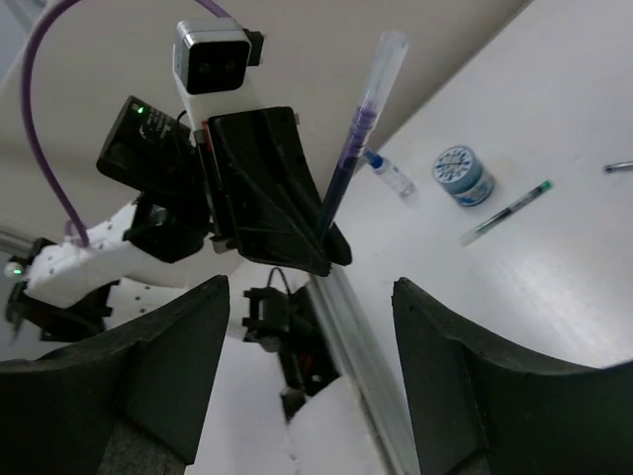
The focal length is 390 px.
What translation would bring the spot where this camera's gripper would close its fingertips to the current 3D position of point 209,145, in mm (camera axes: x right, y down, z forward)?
(-74, -80, 117)

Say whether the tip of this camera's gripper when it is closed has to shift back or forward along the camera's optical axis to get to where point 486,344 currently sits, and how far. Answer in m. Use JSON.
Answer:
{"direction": "back", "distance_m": 0.067}

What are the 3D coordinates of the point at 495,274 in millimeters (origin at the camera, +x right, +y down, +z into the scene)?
(226, 53, 515)

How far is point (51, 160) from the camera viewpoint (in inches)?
25.97

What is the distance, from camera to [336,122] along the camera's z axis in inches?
30.45

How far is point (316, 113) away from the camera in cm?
74.9

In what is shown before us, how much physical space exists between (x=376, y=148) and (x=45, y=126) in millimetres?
604

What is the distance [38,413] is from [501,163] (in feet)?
2.04

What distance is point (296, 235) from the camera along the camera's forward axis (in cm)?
24.3

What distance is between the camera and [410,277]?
605mm

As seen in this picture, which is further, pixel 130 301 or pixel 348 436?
pixel 348 436

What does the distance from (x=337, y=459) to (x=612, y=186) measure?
50.9 cm

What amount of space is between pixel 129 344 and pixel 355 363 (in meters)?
0.56

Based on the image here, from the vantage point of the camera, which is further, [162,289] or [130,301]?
[162,289]

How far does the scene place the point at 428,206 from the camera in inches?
25.17

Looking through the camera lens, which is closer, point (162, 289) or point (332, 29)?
point (162, 289)

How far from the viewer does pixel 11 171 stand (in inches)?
25.72

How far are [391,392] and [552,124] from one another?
0.45 m

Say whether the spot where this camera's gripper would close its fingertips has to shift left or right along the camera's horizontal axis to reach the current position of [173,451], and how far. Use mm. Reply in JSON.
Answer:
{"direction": "left", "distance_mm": 32}

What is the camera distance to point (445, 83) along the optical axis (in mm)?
739

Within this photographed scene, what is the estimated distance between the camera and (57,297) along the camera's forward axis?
17.88 inches

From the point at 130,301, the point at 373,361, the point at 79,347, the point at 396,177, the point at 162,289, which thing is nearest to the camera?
the point at 79,347

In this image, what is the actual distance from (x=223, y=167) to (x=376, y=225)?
1.544 ft

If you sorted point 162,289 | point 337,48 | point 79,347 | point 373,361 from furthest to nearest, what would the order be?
point 337,48, point 373,361, point 162,289, point 79,347

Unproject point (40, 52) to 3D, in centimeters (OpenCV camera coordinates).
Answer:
(-41.7, -26.5, 56.1)

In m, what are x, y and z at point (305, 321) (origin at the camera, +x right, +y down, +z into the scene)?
(-0.035, 0.151, 0.680)

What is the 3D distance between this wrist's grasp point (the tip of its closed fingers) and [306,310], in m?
0.58
